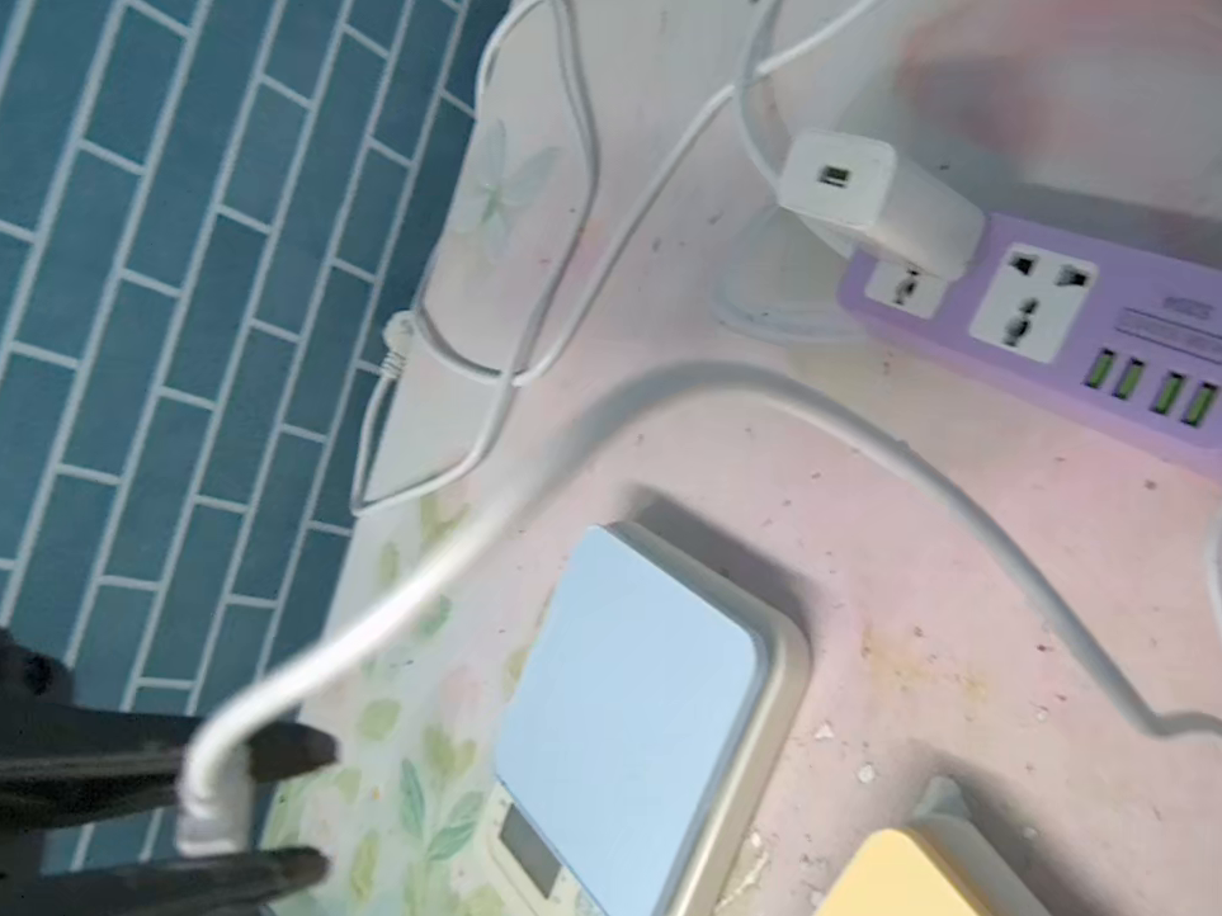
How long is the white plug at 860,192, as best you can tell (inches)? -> 2.9 inches
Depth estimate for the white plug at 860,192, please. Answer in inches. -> 10.8 inches
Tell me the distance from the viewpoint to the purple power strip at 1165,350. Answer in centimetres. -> 25.9 centimetres
